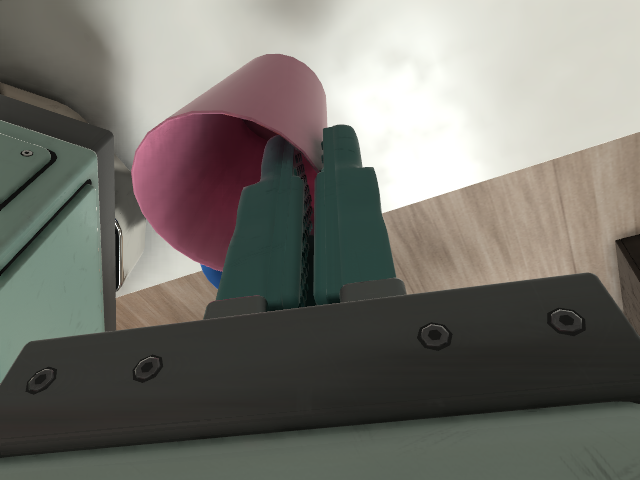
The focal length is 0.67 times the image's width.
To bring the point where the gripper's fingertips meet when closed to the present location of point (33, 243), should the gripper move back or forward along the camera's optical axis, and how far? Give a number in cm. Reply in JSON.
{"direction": "forward", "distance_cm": 4.3}

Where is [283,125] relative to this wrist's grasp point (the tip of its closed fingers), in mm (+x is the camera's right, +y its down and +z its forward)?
(-9, -7, -26)

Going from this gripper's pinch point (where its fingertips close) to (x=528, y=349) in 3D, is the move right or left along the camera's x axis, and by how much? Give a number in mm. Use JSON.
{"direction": "right", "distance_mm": 29}

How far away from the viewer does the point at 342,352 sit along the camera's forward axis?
62 millimetres

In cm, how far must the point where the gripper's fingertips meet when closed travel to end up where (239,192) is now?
5.0

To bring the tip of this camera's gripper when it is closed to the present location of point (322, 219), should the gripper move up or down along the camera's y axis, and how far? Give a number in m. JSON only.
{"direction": "down", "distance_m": 0.021}

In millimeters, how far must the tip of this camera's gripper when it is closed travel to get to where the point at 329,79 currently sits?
141

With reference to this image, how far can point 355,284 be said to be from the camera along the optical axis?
0.272ft

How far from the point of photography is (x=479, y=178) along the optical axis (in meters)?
0.30

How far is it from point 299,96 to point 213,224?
60 mm

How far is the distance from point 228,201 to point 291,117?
6.1 cm

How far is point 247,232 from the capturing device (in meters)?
0.10

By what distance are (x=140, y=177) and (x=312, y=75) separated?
0.09m

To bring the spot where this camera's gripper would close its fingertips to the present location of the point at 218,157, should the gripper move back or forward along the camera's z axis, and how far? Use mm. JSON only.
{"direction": "forward", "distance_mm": 37}

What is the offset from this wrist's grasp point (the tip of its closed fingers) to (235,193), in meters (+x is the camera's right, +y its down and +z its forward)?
(-0.035, 0.006, 0.035)

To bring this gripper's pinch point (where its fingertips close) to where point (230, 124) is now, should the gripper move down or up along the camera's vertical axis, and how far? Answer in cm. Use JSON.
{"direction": "up", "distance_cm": 2.7}

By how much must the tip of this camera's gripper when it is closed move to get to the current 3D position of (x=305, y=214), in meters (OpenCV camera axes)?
(-0.003, 0.018, -0.014)

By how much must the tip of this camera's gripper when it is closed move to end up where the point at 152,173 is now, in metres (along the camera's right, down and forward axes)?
(-0.057, 0.003, -0.002)

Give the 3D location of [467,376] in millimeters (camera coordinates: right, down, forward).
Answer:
(19, 18, 56)

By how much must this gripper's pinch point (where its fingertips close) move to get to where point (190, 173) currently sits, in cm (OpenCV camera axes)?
(-5.0, 0.0, 2.0)
